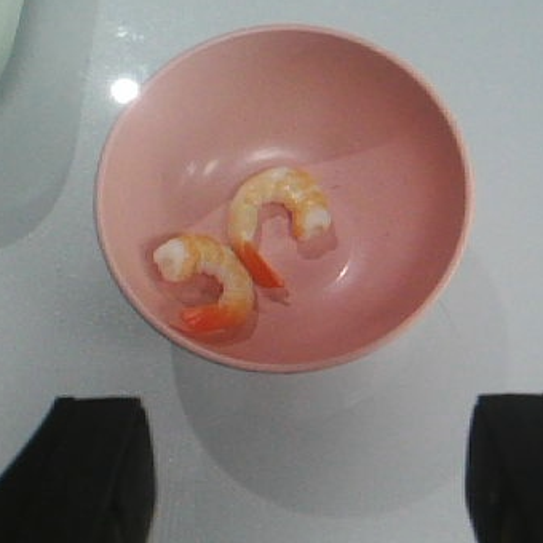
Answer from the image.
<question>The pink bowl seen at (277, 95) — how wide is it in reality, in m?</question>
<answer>About 0.136 metres across.</answer>
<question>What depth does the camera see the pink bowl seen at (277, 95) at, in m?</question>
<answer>Close to 0.325 metres.</answer>
